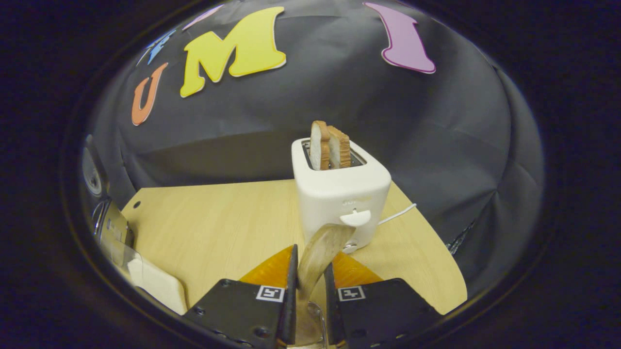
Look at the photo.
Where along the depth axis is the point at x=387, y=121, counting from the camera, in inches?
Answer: 13.0 inches
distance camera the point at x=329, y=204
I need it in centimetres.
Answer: 17.5 centimetres
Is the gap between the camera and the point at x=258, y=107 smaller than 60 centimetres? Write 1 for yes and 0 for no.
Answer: 1
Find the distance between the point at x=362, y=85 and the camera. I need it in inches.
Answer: 10.6 inches
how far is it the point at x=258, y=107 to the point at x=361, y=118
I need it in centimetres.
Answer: 24.7 centimetres
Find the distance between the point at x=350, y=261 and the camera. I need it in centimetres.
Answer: 11.1 centimetres
